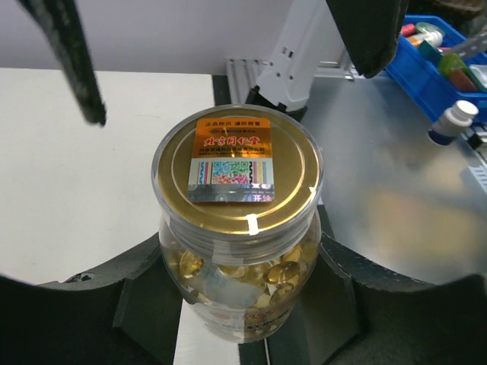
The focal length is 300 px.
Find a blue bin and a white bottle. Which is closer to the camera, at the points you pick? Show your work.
Blue bin: pixel (434, 93), depth ≈ 64.5 cm
White bottle: pixel (457, 117), depth ≈ 57.6 cm
Comparison: 57.6 < 64.5
Answer: white bottle
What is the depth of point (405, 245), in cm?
47.5
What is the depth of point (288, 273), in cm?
9.0
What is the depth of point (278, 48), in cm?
36.5
